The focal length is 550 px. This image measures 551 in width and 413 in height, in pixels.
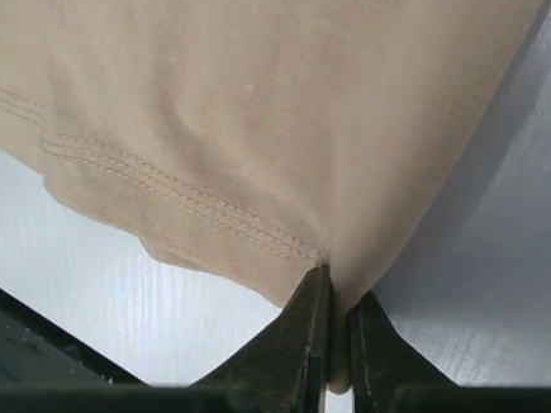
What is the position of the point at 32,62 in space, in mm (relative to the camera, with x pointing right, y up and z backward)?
(-73, 43, -181)

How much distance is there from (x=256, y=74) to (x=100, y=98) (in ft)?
0.170

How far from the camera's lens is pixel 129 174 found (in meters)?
0.166

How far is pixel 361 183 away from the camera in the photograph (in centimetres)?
12.6

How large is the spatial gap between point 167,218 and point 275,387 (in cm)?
9.2

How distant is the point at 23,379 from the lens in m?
0.290

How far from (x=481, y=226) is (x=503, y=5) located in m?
0.048

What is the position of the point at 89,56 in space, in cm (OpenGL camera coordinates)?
(-5.0, 4.1, -16.1)

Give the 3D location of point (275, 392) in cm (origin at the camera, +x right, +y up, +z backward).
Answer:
(0.0, -2.7, -7.9)

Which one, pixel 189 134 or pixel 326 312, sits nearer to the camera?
pixel 326 312

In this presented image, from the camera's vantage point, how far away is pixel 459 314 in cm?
13.2

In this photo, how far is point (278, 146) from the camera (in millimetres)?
138

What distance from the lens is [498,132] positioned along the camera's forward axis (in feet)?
0.367

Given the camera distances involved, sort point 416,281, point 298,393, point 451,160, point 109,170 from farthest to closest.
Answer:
point 109,170 → point 416,281 → point 451,160 → point 298,393

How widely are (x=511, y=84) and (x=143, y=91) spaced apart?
9.4 centimetres

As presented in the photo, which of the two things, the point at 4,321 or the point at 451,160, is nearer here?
the point at 451,160

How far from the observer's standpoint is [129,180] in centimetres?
16.6

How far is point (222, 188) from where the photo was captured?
0.502 ft

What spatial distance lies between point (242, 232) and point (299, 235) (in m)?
0.018

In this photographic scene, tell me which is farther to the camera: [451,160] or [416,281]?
[416,281]

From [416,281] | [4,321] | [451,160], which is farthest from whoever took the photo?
[4,321]

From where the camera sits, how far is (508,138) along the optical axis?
0.111 meters
